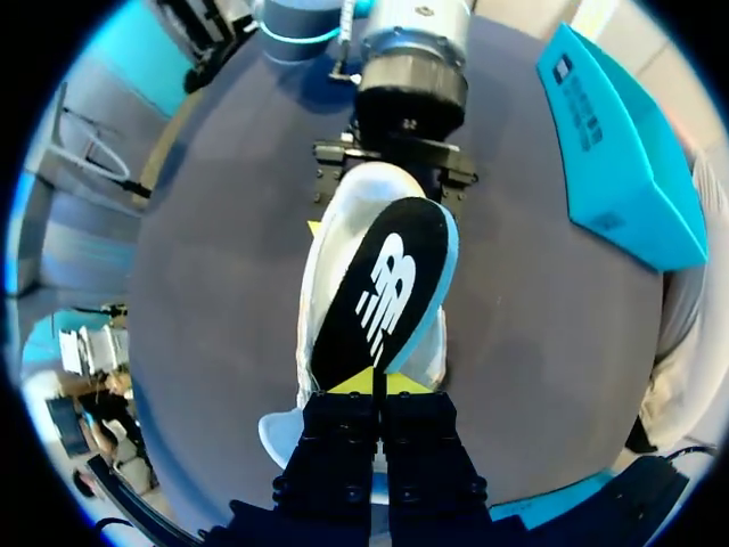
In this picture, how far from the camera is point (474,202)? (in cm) Point (474,202) appears at a camera distance of 23.3 centimeters.
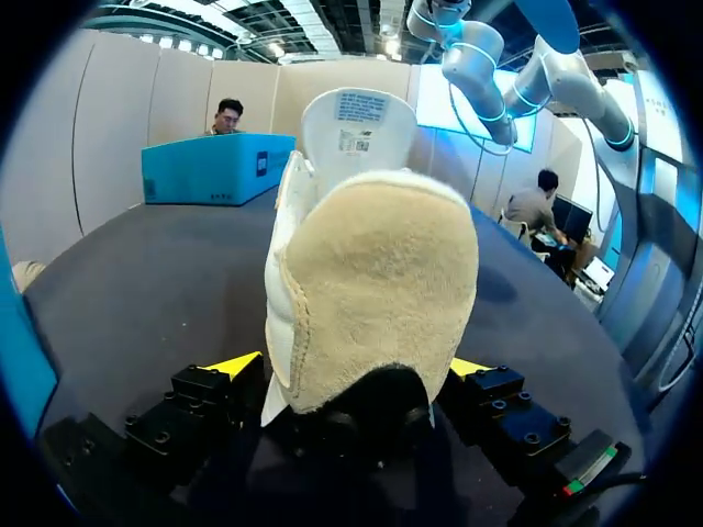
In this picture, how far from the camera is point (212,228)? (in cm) Point (212,228) appears at a camera distance of 30.2 centimeters.
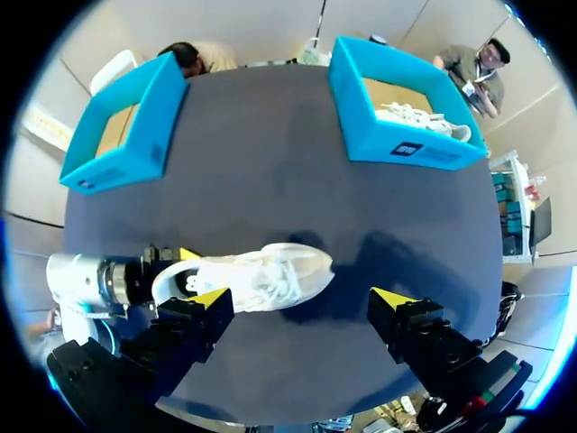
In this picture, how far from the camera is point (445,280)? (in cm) Point (445,280) appears at a camera distance of 36.2 centimeters.
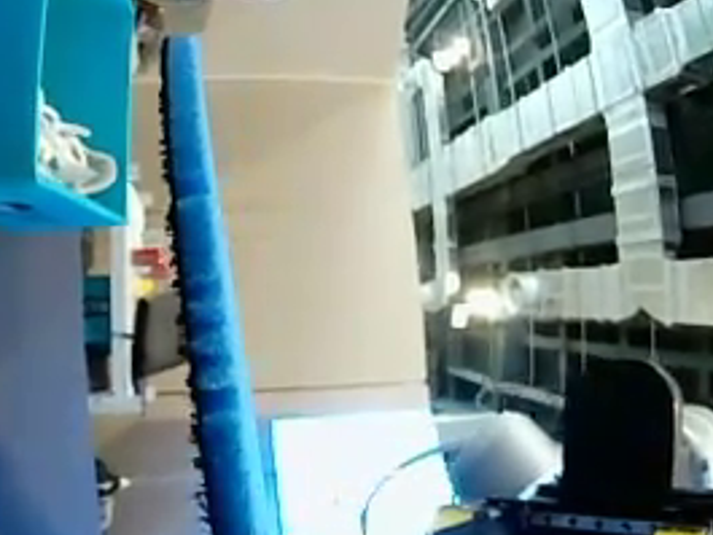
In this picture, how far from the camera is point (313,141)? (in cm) Point (313,141) appears at a camera distance of 264.7 centimeters.
